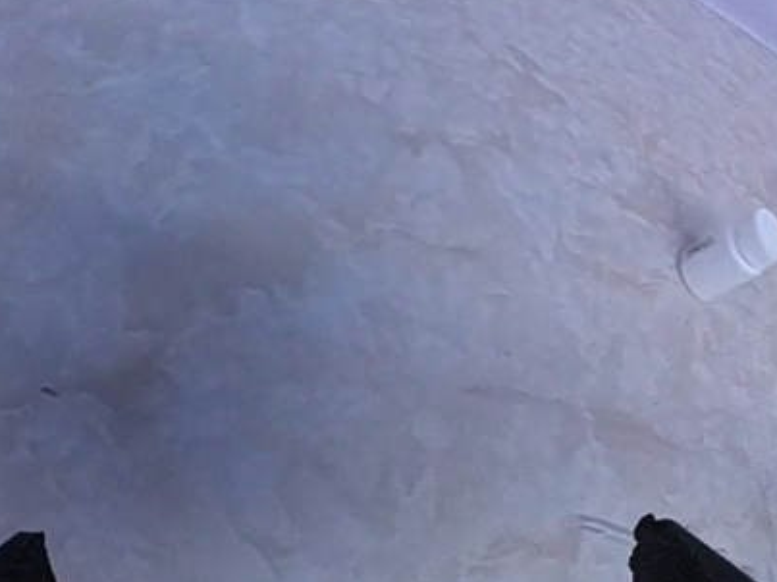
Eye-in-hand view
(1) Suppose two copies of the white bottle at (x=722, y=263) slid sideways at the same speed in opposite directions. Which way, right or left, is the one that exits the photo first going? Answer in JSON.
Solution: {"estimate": "right"}
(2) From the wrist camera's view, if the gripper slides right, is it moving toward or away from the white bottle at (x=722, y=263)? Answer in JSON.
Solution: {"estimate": "toward"}
